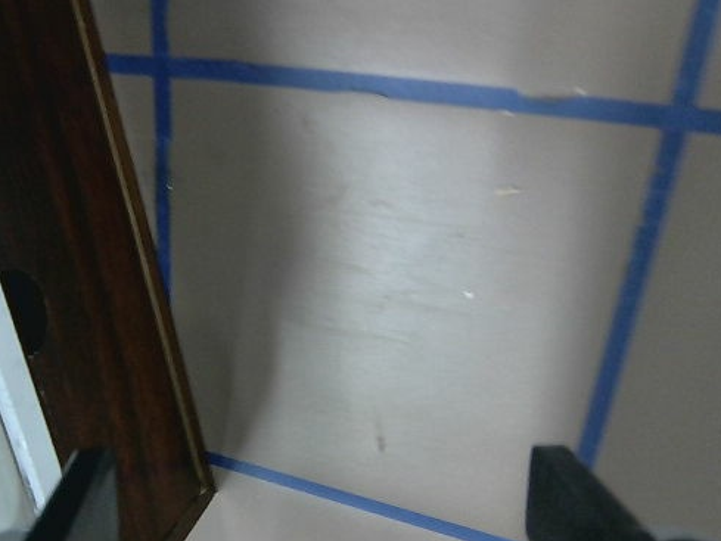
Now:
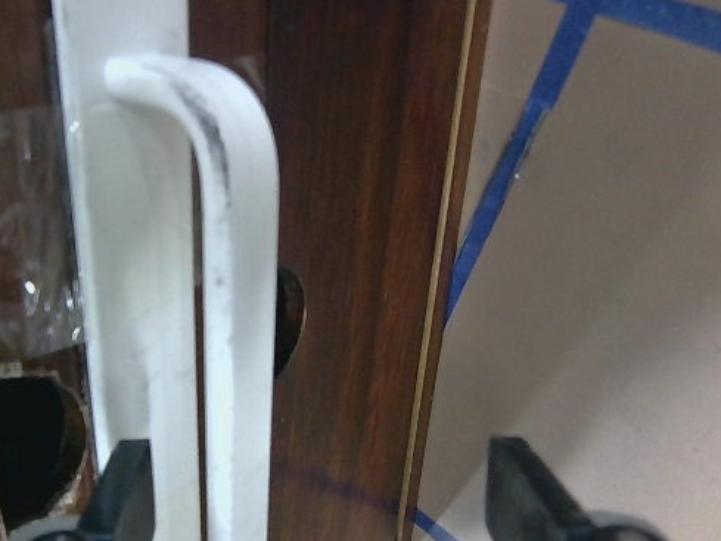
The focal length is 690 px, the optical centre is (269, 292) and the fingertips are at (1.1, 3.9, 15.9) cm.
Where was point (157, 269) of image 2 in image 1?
out of view
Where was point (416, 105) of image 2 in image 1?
[80, 156]
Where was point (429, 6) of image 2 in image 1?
[67, 96]
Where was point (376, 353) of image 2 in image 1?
[118, 329]
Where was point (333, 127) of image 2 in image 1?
[21, 177]
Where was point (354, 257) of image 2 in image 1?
[72, 261]
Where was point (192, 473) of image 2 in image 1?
out of view
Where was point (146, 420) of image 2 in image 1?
out of view
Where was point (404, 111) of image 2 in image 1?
[72, 161]
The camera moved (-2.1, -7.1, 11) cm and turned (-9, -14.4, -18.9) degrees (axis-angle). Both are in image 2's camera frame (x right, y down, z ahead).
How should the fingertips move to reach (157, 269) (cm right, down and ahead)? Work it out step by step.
In image 1: out of view, so can't triangulate
Depth by eye ≈ 14.5 cm
Right of the camera = (x - centre x) · depth / focal length = (157 - 269) · 14.5 / 690 = -2.4 cm
Down from the camera = (y - centre y) · depth / focal length = (269 - 292) · 14.5 / 690 = -0.5 cm
Offset = (right, down, depth) - fingertips = (-2.4, -0.5, 14.5) - (1.1, 3.9, 15.9) = (-3.5, -4.4, -1.4) cm
If I closed now, would that point be between the fingertips? no
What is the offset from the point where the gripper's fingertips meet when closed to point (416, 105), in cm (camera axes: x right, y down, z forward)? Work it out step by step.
In image 1: (80, 156)
Lens distortion: small
Without the rotation = (80, 156) rotated by (9, 14.4, 18.9) degrees = (323, 18)
Disparity in x = 323 - 416 = -93 px
Pixels from centre = 323 - 269 = 54 px
Depth = (focal length · move right - pixels from centre · move ahead) / disparity = (690 · (-2.1) - 54 · 11) / (-93) = (-1449 - 594) / (-93) = -2043 / (-93) = 22.0 cm
Right of the camera = (x - centre x) · depth / focal length = (416 - 269) · 22.0 / 690 = 4.7 cm
Down from the camera = (y - centre y) · depth / focal length = (105 - 292) · 22.0 / 690 = -6.0 cm
Offset = (right, down, depth) - fingertips = (4.7, -6.0, 22.0) - (1.1, 3.9, 15.9) = (3.6, -9.9, 6.1) cm
If I closed now, would that point be between the fingertips? no
